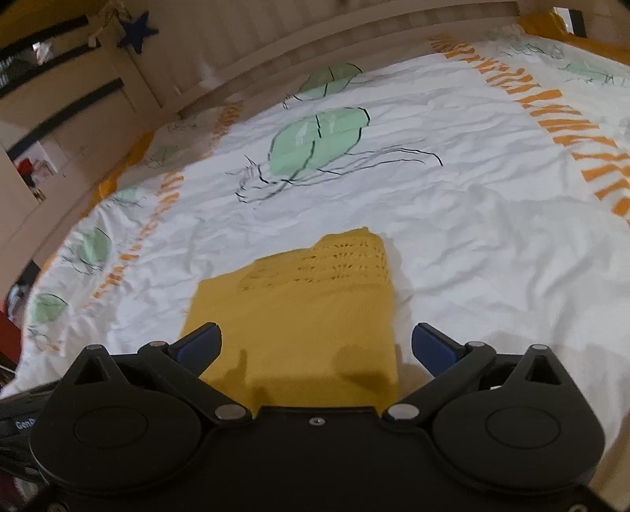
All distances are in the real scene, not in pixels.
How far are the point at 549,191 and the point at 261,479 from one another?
1.001 ft

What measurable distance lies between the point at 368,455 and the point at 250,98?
1.24 metres

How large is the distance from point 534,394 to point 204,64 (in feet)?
4.92

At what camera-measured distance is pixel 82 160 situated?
2.814 feet

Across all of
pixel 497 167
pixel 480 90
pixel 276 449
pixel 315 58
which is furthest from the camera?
pixel 315 58

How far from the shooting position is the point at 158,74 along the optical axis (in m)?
1.11

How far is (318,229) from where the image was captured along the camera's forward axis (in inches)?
13.11

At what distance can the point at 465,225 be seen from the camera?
0.24 metres

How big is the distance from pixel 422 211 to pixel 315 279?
0.425 ft

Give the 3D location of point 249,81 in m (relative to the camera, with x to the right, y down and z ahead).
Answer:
(-0.312, -0.792, 1.123)

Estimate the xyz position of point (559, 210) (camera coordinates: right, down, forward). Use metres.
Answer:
(0.213, -0.041, 0.192)

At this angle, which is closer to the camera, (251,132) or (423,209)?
(423,209)

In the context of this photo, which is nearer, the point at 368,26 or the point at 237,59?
the point at 368,26

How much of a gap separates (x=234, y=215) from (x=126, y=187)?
2.087ft

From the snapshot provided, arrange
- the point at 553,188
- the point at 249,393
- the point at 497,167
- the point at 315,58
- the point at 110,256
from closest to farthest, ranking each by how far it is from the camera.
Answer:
the point at 249,393, the point at 553,188, the point at 497,167, the point at 110,256, the point at 315,58

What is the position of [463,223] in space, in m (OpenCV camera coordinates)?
(0.130, -0.031, 0.240)

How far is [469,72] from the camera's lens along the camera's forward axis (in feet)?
1.50

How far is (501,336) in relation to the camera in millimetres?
156

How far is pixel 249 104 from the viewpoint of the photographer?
3.306 ft

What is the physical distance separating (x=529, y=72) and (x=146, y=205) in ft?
3.23

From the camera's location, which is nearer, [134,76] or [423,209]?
[423,209]

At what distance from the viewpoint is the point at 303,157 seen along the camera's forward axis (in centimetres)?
50.0

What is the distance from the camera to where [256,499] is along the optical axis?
34 mm
